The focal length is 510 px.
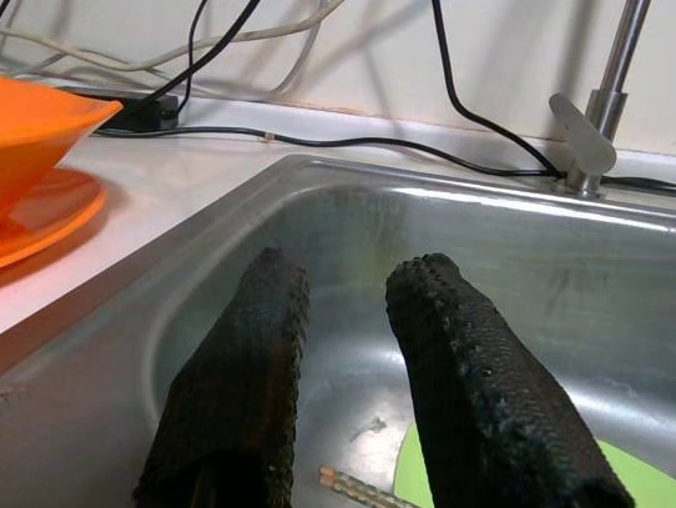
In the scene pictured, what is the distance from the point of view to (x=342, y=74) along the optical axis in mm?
506

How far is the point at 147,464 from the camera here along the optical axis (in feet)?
0.20

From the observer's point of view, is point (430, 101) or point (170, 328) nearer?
point (170, 328)

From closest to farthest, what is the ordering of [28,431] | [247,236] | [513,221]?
[28,431] → [247,236] → [513,221]

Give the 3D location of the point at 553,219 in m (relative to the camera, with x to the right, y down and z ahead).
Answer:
(0.178, -0.029, 0.415)

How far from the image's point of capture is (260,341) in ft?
0.23

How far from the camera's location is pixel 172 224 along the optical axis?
0.941 ft

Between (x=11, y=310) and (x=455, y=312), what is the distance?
178 millimetres

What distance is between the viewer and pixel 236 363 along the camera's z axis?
0.219ft

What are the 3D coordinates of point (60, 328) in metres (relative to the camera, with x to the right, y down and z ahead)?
(-0.099, 0.027, 0.175)

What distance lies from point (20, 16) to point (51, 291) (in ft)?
1.64

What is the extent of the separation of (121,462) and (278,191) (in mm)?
262

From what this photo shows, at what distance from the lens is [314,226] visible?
15.13 inches

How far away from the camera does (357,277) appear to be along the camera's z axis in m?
0.42

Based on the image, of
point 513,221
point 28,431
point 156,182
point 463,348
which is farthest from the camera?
point 513,221

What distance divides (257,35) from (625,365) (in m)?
0.44

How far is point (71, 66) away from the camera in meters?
0.54

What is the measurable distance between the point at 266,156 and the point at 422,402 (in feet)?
1.32

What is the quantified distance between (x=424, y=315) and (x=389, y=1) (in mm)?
462

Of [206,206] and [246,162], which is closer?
[206,206]

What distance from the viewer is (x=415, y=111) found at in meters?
0.51

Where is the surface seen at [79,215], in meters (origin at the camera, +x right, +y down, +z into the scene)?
(-0.130, -0.019, 0.244)
